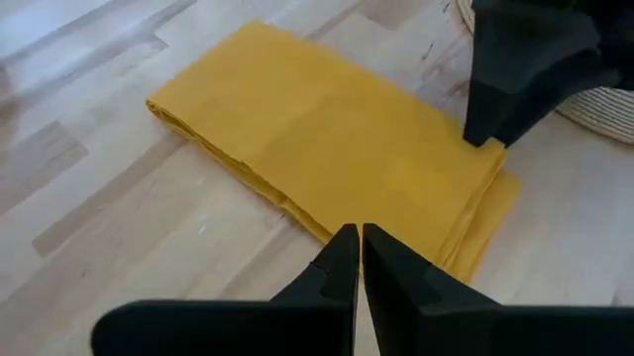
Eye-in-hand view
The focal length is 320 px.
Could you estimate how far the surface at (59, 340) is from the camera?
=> It's about 17.5 cm away.
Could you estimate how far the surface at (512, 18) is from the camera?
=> It's about 17.0 cm away.
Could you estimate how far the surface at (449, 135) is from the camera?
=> It's about 22.2 cm away.
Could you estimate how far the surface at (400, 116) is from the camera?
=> It's about 23.1 cm away.
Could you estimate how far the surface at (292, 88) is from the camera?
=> It's about 24.4 cm away.
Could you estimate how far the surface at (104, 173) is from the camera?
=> It's about 22.0 cm away.
